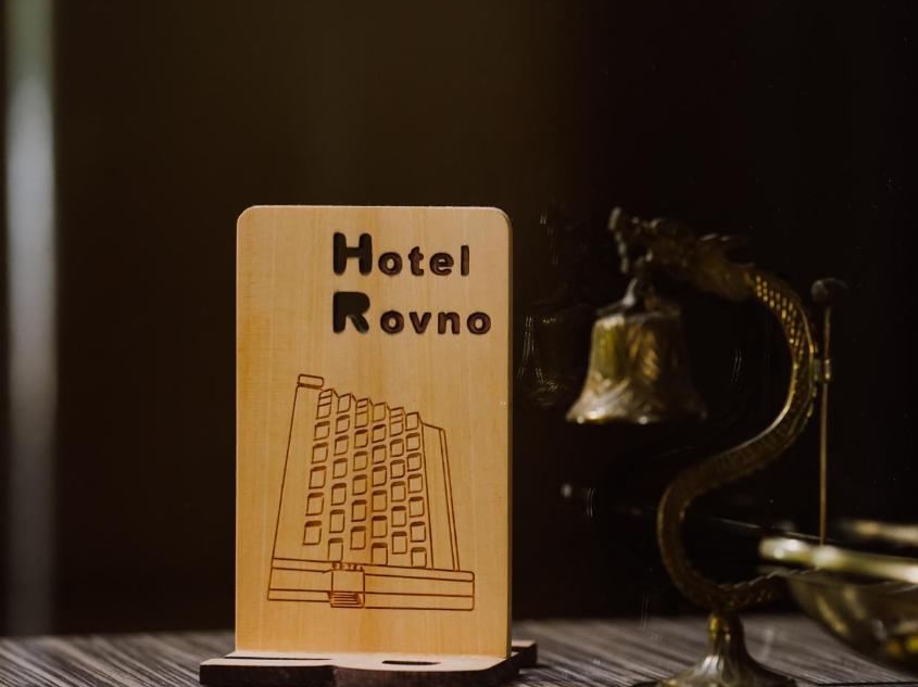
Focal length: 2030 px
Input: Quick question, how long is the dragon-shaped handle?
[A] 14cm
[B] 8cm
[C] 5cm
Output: A
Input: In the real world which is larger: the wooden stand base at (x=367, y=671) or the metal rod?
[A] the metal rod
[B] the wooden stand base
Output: B
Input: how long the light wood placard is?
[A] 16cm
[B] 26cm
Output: A
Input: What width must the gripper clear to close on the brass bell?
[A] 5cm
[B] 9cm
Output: A
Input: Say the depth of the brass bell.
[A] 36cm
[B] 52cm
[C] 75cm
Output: C
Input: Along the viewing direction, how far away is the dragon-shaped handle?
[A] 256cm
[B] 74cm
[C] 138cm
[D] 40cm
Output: B
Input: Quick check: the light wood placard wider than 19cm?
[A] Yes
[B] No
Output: B
